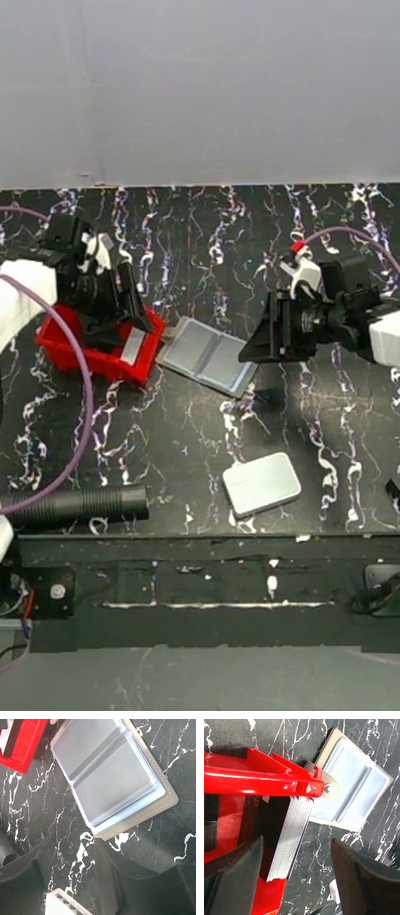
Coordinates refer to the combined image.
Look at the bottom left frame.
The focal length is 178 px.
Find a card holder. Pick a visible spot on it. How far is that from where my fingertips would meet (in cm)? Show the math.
Where the fingertips would meet: at (72, 841), depth ~ 14.9 cm
Card holder: at (114, 780), depth ~ 18.3 cm
Forward = object depth - fingertip depth = 18.3 - 14.9 = 3.4 cm
Right of the fingertips ~ 4.2 cm
Down from the fingertips ~ -5.9 cm
Straight-line distance = sqrt(forward**2 + right**2 + down**2) = sqrt(3.4**2 + 4.2**2 + (-5.9)**2) = 8.0 cm
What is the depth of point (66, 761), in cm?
22.7
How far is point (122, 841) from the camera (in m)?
0.202
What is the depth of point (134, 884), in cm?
4.5
